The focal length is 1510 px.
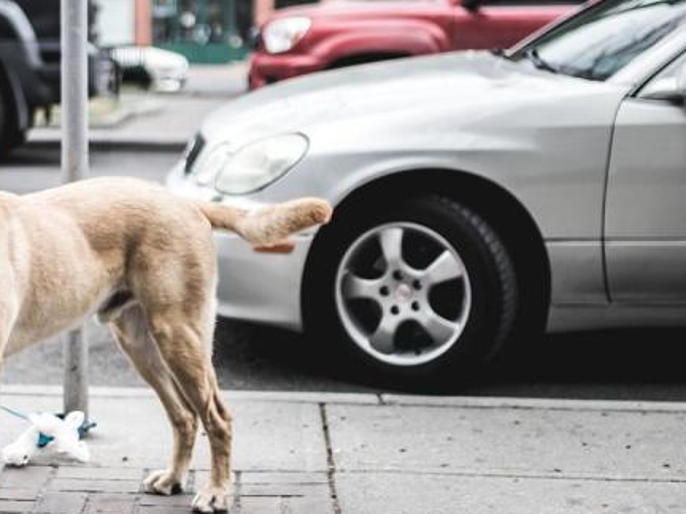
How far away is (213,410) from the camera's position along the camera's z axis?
446cm

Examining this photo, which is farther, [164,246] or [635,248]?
[635,248]

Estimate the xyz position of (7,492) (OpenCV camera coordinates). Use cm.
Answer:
(-102, 72, 457)

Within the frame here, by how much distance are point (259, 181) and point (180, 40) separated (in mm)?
43271

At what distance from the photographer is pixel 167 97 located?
23.9 m

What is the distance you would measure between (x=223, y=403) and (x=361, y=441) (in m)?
0.80

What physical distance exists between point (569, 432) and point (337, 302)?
108cm

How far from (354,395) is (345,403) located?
0.50 ft

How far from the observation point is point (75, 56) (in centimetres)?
494

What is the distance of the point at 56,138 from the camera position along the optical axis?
14890 mm

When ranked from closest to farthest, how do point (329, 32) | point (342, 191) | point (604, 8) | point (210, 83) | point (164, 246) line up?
point (164, 246) < point (342, 191) < point (604, 8) < point (329, 32) < point (210, 83)

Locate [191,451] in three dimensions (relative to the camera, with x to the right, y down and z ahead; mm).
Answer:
(-467, 599, 4647)

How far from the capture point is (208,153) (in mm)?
6275

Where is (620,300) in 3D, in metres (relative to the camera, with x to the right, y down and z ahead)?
(1.09, 0.17, 5.97)

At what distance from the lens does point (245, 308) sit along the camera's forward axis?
5954mm

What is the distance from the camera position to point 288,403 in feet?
18.4

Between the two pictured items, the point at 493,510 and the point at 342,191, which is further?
the point at 342,191

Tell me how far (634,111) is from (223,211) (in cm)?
200

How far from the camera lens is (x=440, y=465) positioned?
4.95 m

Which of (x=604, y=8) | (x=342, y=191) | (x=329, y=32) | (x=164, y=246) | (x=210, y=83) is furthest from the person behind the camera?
(x=210, y=83)

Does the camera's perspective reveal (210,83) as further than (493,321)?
Yes

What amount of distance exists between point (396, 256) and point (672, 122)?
1.17m

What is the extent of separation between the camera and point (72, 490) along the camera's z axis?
4600 millimetres
